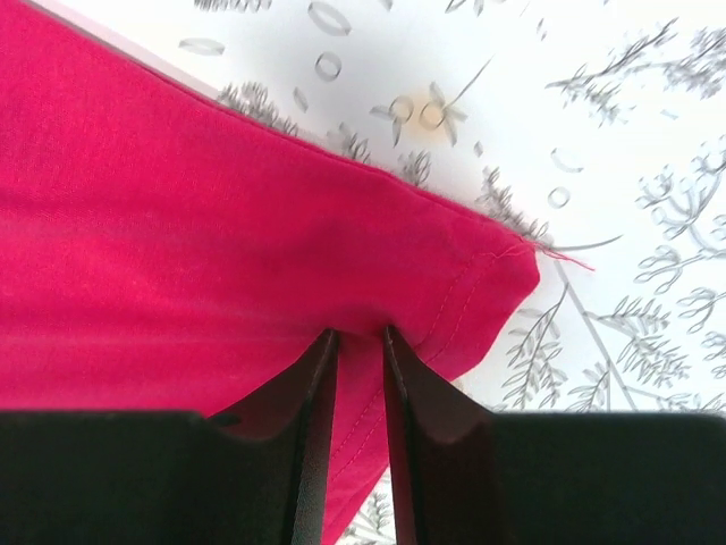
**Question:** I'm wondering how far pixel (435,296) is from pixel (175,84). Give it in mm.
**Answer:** Approx. 97mm

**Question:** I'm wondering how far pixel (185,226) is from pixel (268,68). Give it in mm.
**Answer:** Approx. 51mm

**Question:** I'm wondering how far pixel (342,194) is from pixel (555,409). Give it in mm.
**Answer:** Approx. 119mm

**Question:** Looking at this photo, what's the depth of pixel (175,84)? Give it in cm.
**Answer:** Approx. 11.9cm

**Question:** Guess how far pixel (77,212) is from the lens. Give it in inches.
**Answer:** Approx. 5.1in

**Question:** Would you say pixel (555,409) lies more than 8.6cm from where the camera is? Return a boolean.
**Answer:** True

